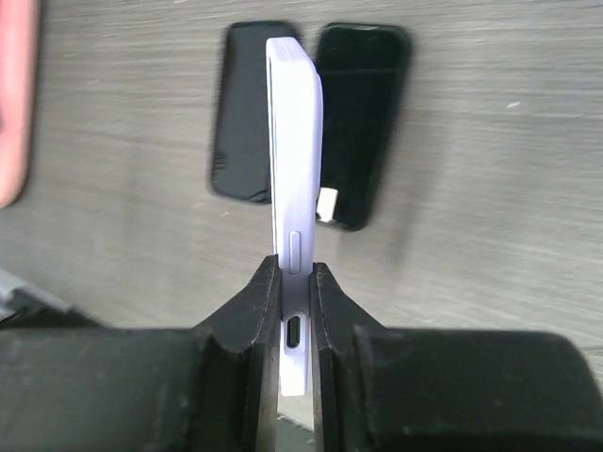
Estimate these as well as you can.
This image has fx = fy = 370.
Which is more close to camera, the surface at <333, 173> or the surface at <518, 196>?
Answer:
The surface at <518, 196>
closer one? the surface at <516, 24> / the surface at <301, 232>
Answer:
The surface at <301, 232>
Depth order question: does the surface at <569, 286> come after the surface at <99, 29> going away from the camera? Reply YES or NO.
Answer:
NO
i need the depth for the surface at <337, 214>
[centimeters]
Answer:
Roughly 28.6 centimeters
